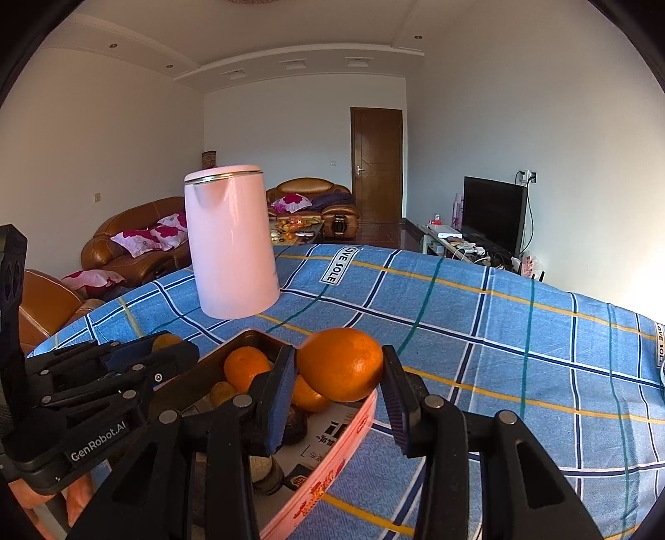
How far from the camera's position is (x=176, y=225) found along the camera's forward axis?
2.397 meters

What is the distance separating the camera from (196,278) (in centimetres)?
35.3

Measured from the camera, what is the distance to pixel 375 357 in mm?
103

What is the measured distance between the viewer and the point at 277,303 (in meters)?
0.396

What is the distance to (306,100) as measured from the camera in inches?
133.63

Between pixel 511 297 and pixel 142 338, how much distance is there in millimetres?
413

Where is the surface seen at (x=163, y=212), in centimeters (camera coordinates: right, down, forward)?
(-206.6, -87.7, 245.8)

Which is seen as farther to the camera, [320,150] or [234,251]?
[320,150]

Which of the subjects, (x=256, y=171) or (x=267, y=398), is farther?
(x=256, y=171)

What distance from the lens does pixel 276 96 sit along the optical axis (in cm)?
332.6

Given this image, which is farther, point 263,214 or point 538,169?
point 538,169

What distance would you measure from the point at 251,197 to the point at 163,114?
3.929 meters

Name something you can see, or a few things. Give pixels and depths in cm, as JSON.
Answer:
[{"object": "pink printed outer wall", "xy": [333, 461], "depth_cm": 13.5}, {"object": "blue plaid tablecloth", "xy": [499, 332], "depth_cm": 27.6}]

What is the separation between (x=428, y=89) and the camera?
97.23 inches

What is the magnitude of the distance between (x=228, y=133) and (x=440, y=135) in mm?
3379

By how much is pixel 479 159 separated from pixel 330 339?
2.349m

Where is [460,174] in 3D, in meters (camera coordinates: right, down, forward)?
(1.245, -1.119, 2.160)

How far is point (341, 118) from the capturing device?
3.569m
